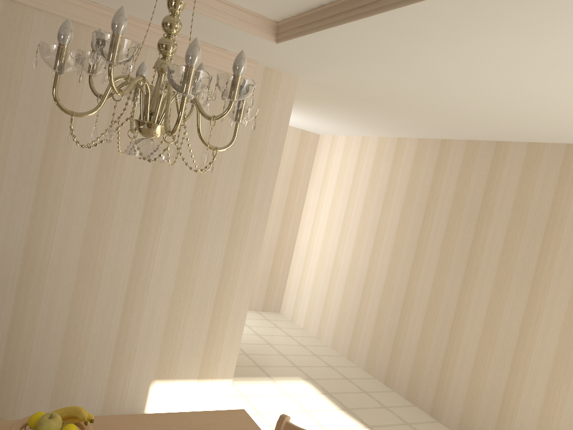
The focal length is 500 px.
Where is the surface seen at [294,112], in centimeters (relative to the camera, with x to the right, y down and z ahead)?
(8, -108, 527)

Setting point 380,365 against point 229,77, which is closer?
point 229,77

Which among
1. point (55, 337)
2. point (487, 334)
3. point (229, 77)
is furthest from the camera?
point (487, 334)

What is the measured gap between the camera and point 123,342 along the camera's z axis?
10.7ft

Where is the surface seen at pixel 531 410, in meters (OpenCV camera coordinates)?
(1.81, 1.44, 3.67)

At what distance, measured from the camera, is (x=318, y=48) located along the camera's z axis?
275cm

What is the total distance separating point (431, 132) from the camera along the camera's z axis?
4603 mm

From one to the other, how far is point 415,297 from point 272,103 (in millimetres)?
2444

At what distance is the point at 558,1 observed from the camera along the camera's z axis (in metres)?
1.62

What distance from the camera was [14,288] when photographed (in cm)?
288

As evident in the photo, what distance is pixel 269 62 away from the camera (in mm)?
3315

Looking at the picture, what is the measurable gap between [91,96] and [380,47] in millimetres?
1687

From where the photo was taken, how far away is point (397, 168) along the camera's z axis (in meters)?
5.30

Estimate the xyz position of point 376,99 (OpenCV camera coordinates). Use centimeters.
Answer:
(68, -86, 372)

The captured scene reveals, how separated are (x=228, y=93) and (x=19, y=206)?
2.16 meters

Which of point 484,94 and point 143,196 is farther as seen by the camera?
point 143,196

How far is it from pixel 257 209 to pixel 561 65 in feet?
6.83

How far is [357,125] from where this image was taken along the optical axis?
5177 mm

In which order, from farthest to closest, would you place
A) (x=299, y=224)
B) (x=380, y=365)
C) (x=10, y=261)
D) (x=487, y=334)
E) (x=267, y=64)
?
(x=299, y=224), (x=380, y=365), (x=487, y=334), (x=267, y=64), (x=10, y=261)

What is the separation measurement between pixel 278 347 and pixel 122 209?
9.41ft

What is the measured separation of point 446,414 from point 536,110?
2683 millimetres

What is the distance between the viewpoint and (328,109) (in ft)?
15.1

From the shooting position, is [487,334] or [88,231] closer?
[88,231]
